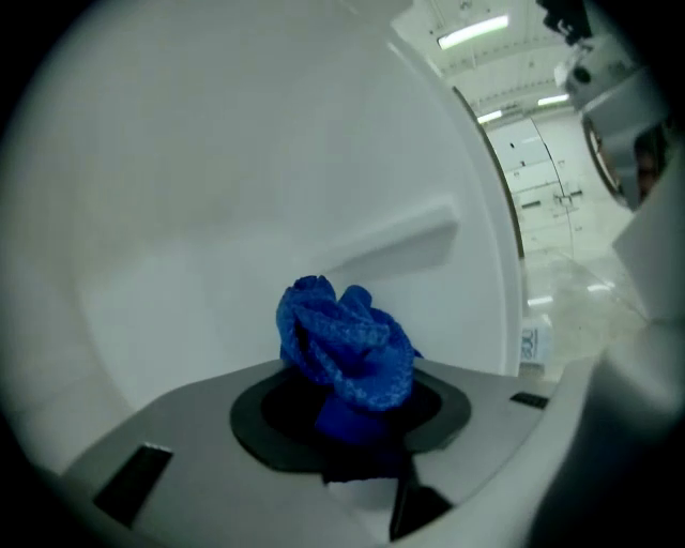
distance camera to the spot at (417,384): 6 centimetres
